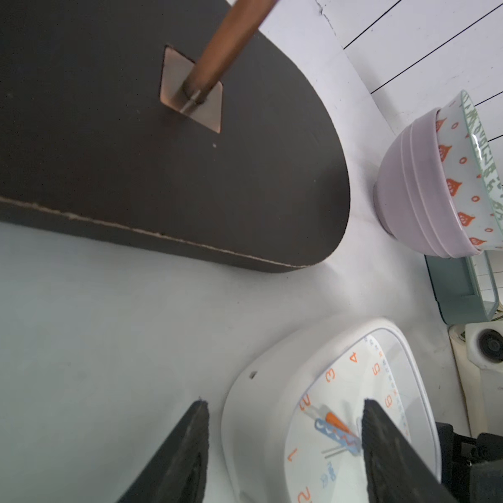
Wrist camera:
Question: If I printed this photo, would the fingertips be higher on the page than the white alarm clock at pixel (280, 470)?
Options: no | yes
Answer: yes

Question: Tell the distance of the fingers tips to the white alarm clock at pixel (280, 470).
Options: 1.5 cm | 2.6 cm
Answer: 1.5 cm

